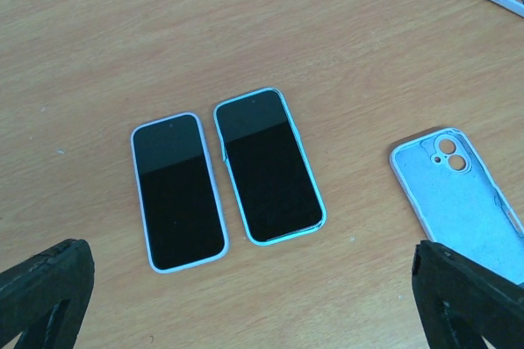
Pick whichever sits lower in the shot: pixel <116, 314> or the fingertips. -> Pixel <116, 314>.
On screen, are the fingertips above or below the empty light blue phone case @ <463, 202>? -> Below.
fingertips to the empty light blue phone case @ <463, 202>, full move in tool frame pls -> Right: 19.5 centimeters, down: 12.0 centimeters, forward: 19.0 centimeters.
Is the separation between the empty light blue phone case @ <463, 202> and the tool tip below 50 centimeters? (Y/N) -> Y.
